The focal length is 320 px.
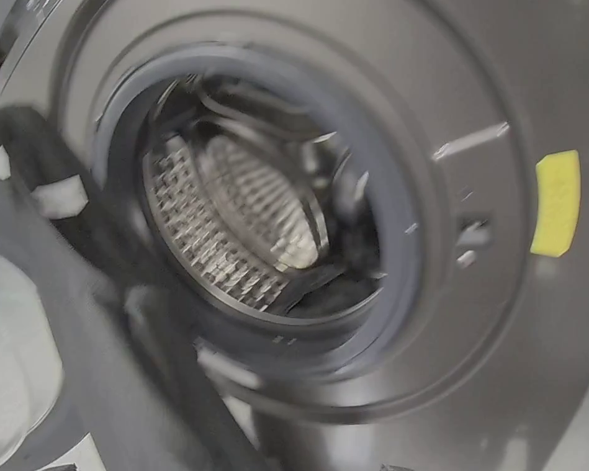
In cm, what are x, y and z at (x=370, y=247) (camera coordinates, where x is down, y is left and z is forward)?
(1.9, -12.9, 55.9)

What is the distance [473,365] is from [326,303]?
21.5 cm

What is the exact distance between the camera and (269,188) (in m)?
0.583

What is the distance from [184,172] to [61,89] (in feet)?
1.052

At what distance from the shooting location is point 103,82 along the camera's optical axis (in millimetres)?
249

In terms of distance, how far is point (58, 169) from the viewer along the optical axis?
0.179 meters

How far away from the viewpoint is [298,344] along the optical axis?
0.357 meters

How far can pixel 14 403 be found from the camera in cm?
28.0

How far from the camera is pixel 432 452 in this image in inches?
10.85

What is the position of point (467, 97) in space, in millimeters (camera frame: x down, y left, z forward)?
(-73, -91, 162)

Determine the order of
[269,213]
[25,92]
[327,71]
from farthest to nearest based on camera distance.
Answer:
[269,213] > [25,92] > [327,71]

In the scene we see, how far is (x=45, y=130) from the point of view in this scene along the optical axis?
0.608ft

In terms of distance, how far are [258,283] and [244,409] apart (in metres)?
0.253

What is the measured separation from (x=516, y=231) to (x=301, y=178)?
15.15 inches

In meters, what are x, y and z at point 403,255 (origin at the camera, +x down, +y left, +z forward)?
(0.012, -0.071, 0.210)

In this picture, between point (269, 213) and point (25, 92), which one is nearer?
point (25, 92)

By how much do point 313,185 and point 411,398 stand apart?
1.161 ft

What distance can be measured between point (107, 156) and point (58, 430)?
37.7 centimetres

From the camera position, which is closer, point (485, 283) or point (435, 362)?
point (485, 283)

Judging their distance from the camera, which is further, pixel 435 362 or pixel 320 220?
pixel 320 220

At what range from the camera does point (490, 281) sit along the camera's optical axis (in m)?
0.195

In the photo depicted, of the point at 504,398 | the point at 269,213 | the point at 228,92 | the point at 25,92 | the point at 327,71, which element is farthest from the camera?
the point at 269,213

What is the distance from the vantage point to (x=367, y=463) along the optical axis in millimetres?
330
